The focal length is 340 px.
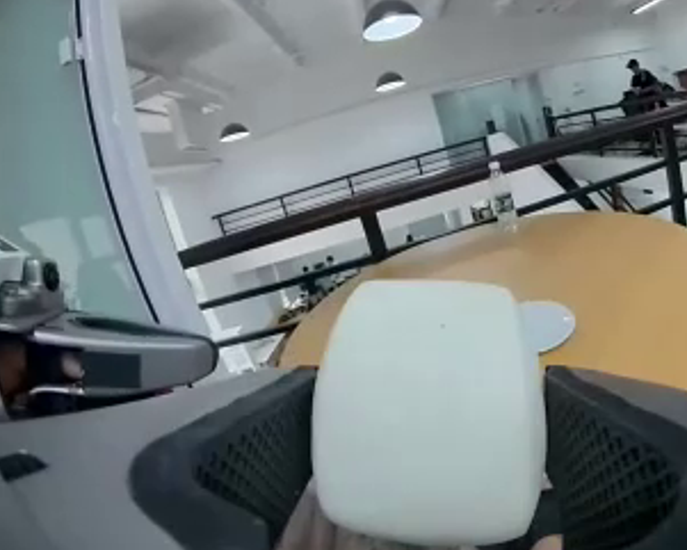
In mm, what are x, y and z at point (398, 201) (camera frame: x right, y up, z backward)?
(194, 264, -1227)

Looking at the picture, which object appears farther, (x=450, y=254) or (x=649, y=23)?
(x=649, y=23)

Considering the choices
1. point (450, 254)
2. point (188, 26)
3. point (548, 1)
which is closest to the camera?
point (450, 254)

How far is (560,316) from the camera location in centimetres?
52.4

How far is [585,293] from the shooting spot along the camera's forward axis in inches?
22.01

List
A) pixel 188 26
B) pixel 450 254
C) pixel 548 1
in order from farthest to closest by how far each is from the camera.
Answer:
1. pixel 548 1
2. pixel 188 26
3. pixel 450 254

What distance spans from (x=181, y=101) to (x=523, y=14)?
6.178 meters

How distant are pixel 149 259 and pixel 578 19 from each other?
7858 mm

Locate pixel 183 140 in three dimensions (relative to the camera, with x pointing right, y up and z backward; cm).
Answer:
(-202.2, 154.5, -401.1)

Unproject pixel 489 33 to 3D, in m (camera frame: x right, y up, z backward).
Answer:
(2.582, 4.522, -5.004)

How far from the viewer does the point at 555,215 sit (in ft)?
3.226

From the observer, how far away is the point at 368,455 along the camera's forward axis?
2.91 inches

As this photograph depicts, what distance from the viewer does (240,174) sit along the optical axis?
677.1 centimetres

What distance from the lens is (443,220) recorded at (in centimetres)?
577.3

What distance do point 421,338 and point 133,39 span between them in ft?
17.745

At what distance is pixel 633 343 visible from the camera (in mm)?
397

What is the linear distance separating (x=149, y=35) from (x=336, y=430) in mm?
5360

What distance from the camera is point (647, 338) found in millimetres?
387

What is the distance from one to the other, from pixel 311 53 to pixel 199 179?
338.0cm

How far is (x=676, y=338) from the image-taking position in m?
0.354

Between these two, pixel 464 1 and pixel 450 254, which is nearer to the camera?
pixel 450 254

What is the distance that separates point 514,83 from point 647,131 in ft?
18.581

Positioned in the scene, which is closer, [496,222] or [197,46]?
[496,222]
